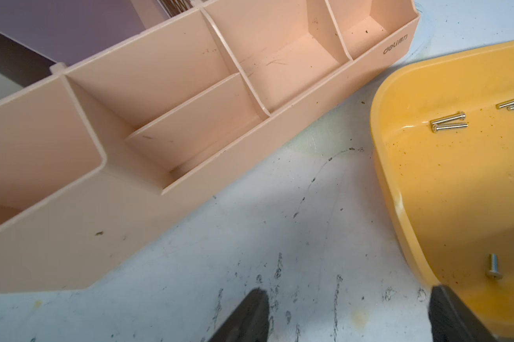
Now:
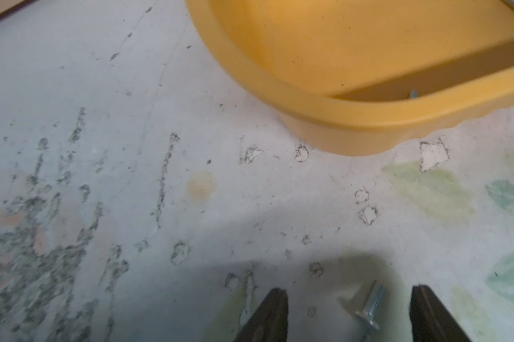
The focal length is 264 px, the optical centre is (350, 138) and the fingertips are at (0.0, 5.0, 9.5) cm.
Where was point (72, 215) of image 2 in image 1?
[282, 333]
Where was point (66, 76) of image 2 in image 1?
[267, 228]
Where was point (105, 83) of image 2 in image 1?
[292, 235]
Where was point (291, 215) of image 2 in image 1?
out of view
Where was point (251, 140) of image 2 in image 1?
[387, 283]
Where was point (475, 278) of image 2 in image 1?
out of view
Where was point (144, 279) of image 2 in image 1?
out of view
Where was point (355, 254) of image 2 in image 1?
out of view
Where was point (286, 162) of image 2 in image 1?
[411, 301]
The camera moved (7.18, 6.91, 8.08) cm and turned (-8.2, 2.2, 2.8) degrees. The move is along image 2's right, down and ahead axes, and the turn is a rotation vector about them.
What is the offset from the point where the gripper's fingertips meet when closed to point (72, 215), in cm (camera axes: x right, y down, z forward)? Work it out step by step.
In image 1: (282, 333)
Lens distortion: small
Corrected for the turn = (282, 333) rotated by (8.2, -2.2, -2.8) degrees = (286, 284)
Disparity in x = 286 - 72 = 214 px
Pixels from centre = 286 - 350 = -64 px
Depth = (focal length · move right - pixels from centre · move ahead) / disparity = (264 · 7.18 - (-64) · 8.08) / 214 = (1895.52 - (-517.12)) / 214 = 2412.64 / 214 = 11.3 cm
Right of the camera ≈ -12.0 cm
Down from the camera ≈ 3.1 cm
Offset = (right, down, depth) - fingertips = (-12.0, 3.1, 11.3) - (0.0, 5.0, 9.5) = (-12.0, -1.9, 1.8) cm
Would the fingertips close on that exact spot? no
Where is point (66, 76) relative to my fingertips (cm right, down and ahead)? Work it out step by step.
In image 1: (267, 228)
Lens distortion: small
Corrected for the turn = (267, 228) rotated by (8.2, -2.2, -2.8) degrees = (263, 192)
Disparity in x = 263 - 66 = 197 px
Pixels from centre = 263 - 350 = -87 px
Depth = (focal length · move right - pixels from centre · move ahead) / disparity = (264 · 7.18 - (-87) · 8.08) / 197 = (1895.52 - (-702.96)) / 197 = 2598.48 / 197 = 13.2 cm
Right of the camera = (x - centre x) · depth / focal length = (66 - 350) · 13.2 / 264 = -14.2 cm
Down from the camera = (y - centre y) · depth / focal length = (76 - 138) · 13.2 / 264 = -3.1 cm
Offset = (right, down, depth) - fingertips = (-14.2, -3.1, 13.2) - (0.0, 5.0, 9.5) = (-14.2, -8.1, 3.7) cm
Would the fingertips close on that exact spot? no
